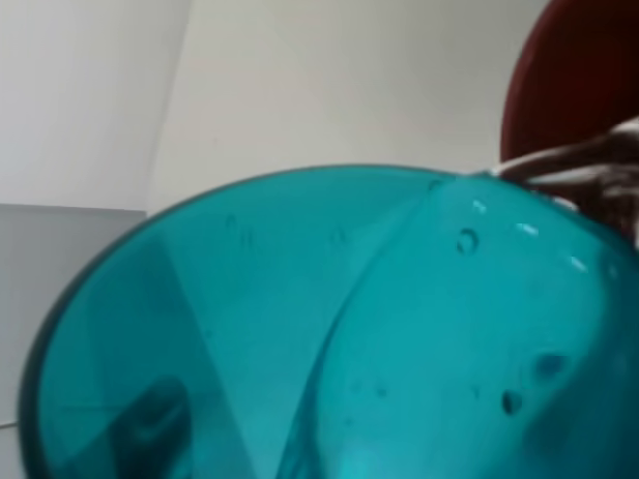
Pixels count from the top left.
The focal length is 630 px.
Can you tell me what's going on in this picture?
It is a close-up of a translucent teal cup in front of a pale surface, with part of a dark red-brown object at the right edge.
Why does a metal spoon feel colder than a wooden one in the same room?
Metal conducts heat away from your hand faster than wood does.
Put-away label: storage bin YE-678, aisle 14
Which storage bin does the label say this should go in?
Bin YE-678
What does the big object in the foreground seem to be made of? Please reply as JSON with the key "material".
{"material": "plastic"}
How much distance separates the camera from the red-brown cup at (592, 85)? Tell me briefly.
About 0.173 meters from the camera.
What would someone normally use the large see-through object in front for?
It is normally used for holding drinks or other liquids.
